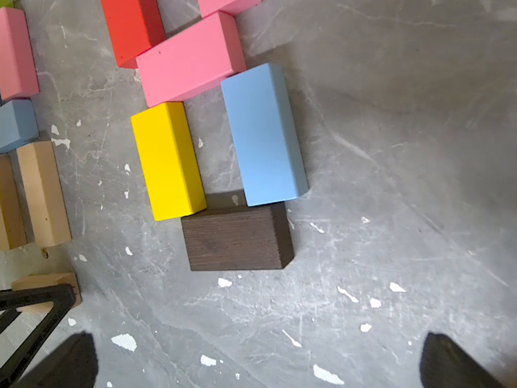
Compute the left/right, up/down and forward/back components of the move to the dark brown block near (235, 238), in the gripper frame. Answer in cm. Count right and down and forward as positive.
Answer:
[-0.9, 2.7, 8.0]
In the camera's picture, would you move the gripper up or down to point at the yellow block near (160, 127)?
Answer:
up
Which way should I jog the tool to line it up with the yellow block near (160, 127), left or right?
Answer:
left
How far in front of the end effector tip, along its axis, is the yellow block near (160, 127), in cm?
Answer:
11.7
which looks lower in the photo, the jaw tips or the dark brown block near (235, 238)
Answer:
the jaw tips
